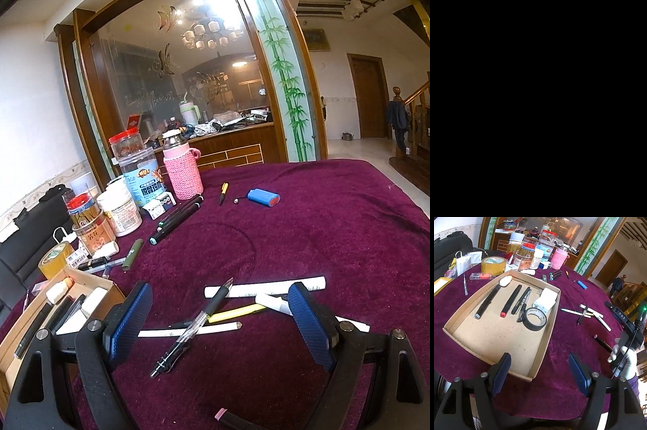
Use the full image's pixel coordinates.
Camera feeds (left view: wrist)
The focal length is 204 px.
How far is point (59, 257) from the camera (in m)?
0.351
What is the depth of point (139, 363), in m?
0.177
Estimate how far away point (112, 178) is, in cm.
160.7
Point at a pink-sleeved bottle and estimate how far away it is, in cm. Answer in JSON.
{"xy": [183, 172], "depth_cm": 48.7}
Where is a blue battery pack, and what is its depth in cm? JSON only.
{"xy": [264, 198], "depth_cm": 40.7}
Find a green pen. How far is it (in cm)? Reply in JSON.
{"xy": [131, 254], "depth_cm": 35.2}
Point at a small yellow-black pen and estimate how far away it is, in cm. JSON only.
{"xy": [223, 192], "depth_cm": 50.6}
